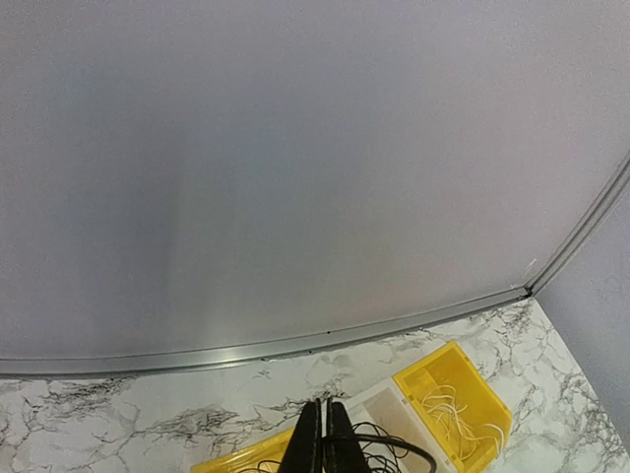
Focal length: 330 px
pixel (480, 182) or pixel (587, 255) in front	Pixel (480, 182)
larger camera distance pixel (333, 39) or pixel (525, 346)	Pixel (525, 346)
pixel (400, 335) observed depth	50.4 centimetres
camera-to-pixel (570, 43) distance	23.6 centimetres
